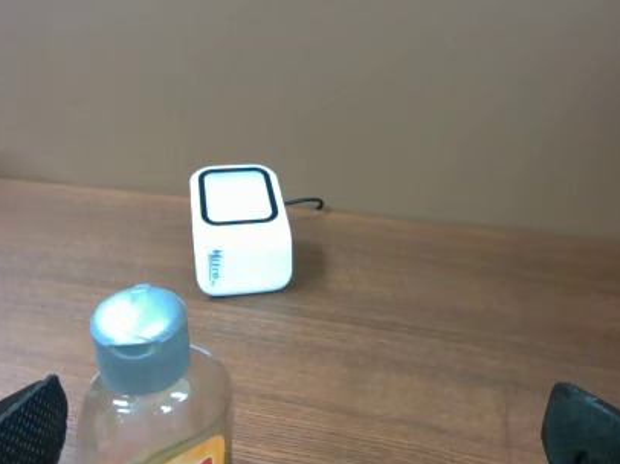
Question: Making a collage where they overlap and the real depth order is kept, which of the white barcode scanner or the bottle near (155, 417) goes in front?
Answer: the bottle

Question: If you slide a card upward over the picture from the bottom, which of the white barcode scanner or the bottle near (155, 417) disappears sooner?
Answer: the bottle

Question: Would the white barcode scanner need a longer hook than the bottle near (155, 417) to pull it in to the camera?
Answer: yes

